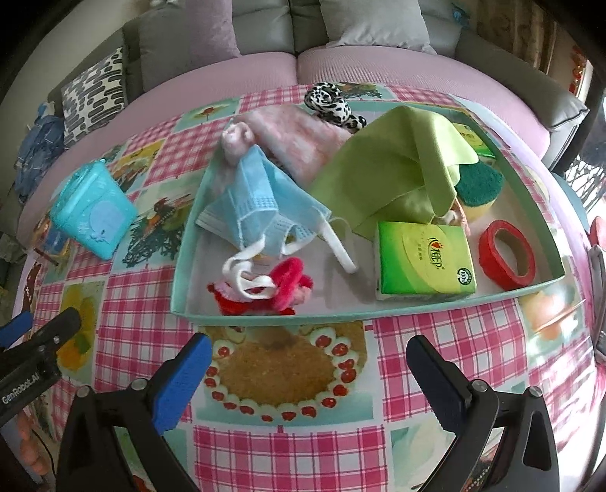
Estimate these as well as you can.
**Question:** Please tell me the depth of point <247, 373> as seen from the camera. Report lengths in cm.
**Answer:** Depth: 13.1 cm.

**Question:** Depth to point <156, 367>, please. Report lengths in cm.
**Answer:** Around 13.6 cm.

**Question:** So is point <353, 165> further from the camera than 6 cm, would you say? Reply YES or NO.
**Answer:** YES

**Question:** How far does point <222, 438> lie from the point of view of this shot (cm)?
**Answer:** Approximately 11.1 cm.

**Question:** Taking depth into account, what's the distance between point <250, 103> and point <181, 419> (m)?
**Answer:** Around 0.403 m.

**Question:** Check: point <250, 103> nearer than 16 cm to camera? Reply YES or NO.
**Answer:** NO

